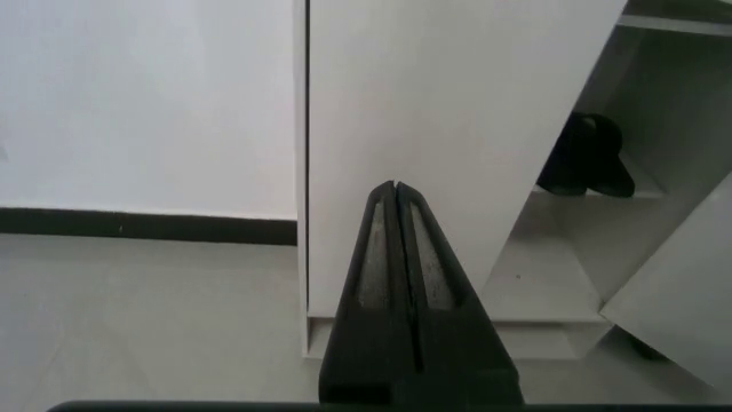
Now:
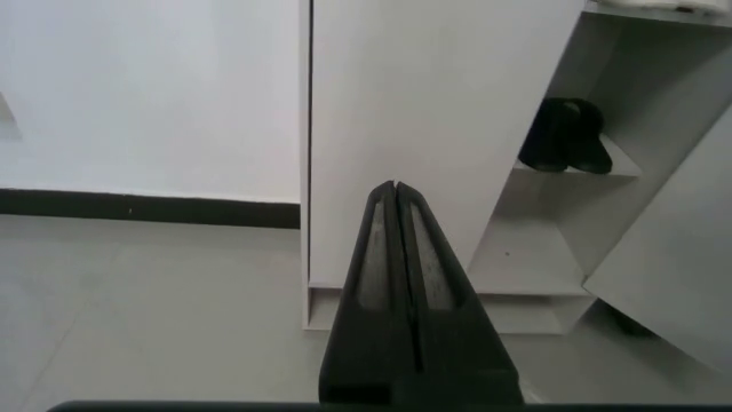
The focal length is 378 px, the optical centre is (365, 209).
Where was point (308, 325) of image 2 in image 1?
[307, 353]
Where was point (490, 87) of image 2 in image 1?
[506, 110]
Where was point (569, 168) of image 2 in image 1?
[588, 191]
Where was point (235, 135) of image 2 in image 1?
[229, 151]
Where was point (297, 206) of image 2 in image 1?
[295, 221]
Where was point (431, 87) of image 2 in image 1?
[441, 111]
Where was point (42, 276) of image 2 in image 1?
[27, 299]
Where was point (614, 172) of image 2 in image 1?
[637, 194]
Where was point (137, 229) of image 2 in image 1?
[129, 247]
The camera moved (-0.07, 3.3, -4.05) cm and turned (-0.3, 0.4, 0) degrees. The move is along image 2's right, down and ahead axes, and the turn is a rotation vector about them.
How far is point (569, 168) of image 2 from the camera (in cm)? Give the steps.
In image 1: (588, 191)
Lens distortion: small
With the camera's turn undone = (588, 191) rotated by (0.3, -0.4, 0) degrees = (585, 189)
Shift in y = 189 - 168 = 21 px
Pixels from centre = 189 - 209 = -20 px
Depth = (focal length * move down - pixels from centre * move ahead) / shift = (378 * 3.3 - (-20) * (-4.05)) / 21 = (1247.4 - 81) / 21 = 1166.4 / 21 = 55.5 cm
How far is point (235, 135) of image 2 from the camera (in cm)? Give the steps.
In image 1: (229, 151)
Lens distortion: small
With the camera's turn undone = (229, 151) rotated by (0.3, -0.4, 0) degrees = (226, 149)
Shift in y = 149 - 135 = 14 px
Pixels from centre = 149 - 209 = -60 px
Depth = (focal length * move down - pixels from centre * move ahead) / shift = (378 * 3.3 - (-60) * (-4.05)) / 14 = (1247.4 - 243) / 14 = 1004.4 / 14 = 71.7 cm
